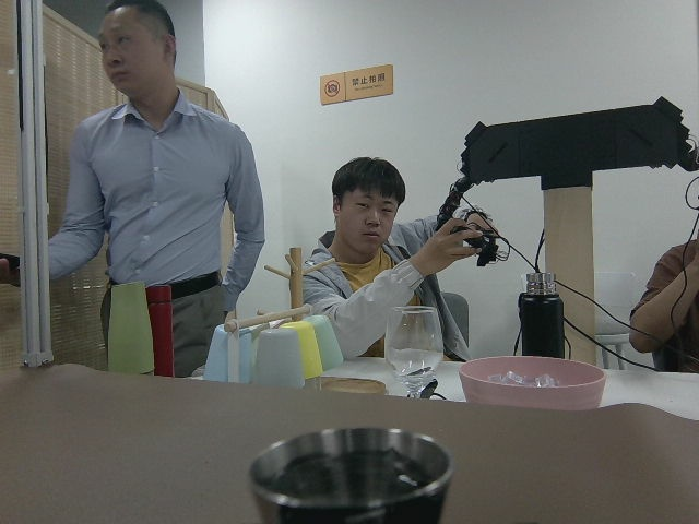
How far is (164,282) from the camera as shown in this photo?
3.994 feet

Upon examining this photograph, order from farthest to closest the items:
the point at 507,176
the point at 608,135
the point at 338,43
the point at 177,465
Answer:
the point at 338,43 > the point at 507,176 > the point at 608,135 > the point at 177,465

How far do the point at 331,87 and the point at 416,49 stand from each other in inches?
18.57

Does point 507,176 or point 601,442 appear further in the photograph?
point 507,176

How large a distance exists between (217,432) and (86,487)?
128 millimetres

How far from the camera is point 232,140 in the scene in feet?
4.100

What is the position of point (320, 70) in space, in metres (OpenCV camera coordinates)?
(-0.156, -1.023, 2.668)

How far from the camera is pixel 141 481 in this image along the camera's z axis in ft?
1.235

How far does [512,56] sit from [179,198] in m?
1.805

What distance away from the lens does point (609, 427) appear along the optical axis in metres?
0.451

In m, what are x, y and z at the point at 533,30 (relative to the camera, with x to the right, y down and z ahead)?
(0.828, -1.063, 2.291)

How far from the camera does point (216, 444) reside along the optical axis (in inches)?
17.63

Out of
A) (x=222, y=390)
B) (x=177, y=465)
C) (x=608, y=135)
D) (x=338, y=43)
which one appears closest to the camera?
(x=177, y=465)

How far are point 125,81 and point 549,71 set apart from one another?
1.880m

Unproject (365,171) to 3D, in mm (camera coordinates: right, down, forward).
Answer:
(37, -226, 1232)

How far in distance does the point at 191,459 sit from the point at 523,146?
0.934 m

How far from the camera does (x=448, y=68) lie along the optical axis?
2431mm

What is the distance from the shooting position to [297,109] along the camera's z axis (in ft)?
8.930

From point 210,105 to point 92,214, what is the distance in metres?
0.937

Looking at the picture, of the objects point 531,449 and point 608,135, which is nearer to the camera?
point 531,449

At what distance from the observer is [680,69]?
2081mm

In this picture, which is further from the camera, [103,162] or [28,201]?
[103,162]

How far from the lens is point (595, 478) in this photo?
1.163 feet
